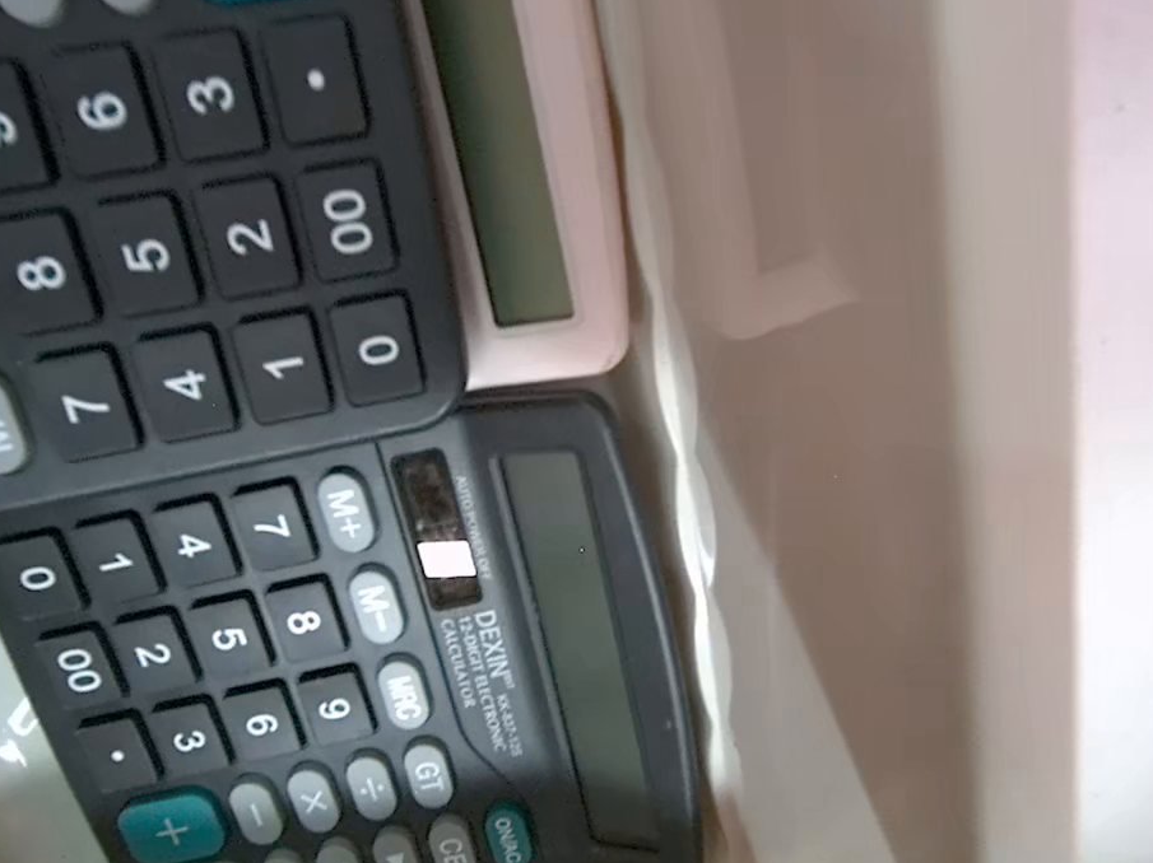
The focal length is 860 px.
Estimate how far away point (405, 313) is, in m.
0.159
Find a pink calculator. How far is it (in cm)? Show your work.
Position in the image: (531, 107)
Opposite edges: (417, 55), (593, 26)
Size in pixels = sqrt((593 - 417)**2 + (55 - 26)**2) = 178 px
Real size ~ 3.2 cm
Distance from the camera = focal length * real size / size in pixels = 860 * 3.2 / 178 = 15.5 cm
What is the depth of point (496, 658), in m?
0.198
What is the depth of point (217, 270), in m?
0.148
